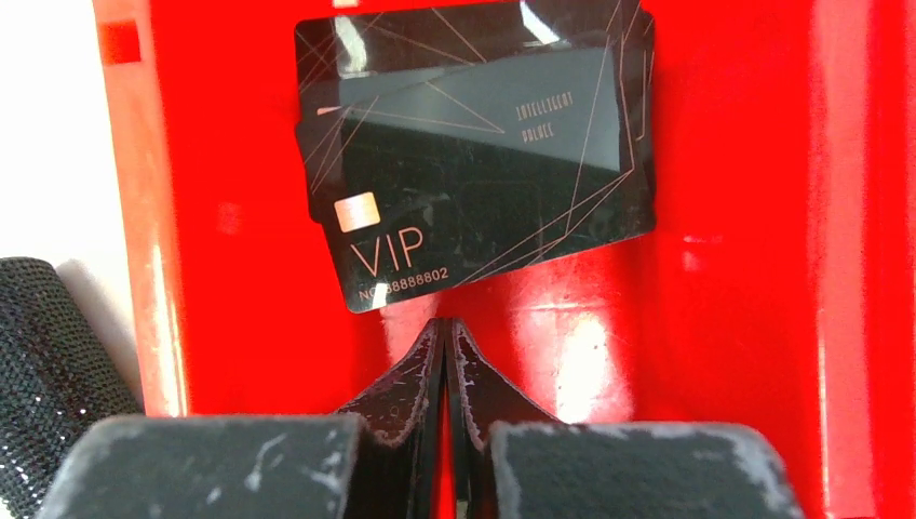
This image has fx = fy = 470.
How deep is the black VIP card seen at (479, 178) relative to the fingertips, in the gripper's pointing direction? Answer in centimetres.
1.5 cm.
How far do the fingertips need to slide left or right to match up with the black VIP card seen at (479, 178)? Answer in centimetres.
Right by 0.9 cm.
